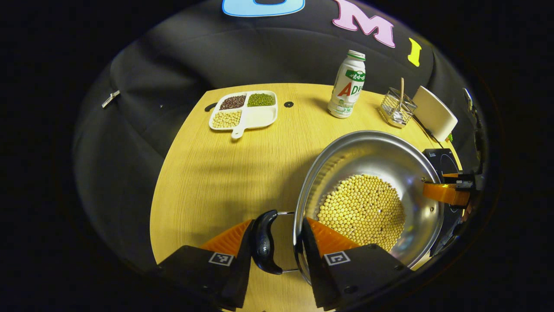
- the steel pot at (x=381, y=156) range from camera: 19.1cm
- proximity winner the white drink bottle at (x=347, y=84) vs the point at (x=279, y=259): The point at (x=279, y=259)
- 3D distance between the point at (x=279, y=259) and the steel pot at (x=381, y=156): 24.9cm
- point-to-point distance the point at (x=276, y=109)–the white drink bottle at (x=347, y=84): 17.8cm
